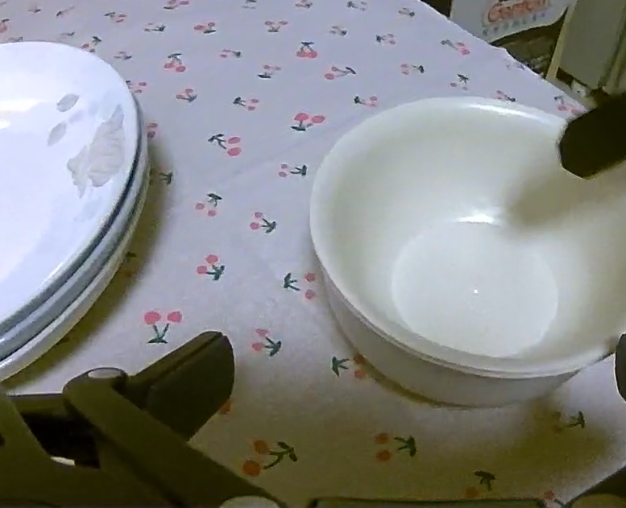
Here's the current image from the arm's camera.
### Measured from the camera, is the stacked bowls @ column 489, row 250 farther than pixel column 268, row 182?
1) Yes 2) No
2

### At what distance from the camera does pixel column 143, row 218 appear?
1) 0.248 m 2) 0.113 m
1

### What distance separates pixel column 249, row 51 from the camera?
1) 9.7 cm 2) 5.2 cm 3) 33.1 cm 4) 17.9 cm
3

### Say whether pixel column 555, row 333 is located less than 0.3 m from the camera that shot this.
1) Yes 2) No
1

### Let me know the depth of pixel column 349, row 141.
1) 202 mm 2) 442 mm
1

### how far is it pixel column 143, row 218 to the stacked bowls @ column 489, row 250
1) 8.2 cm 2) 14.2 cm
2

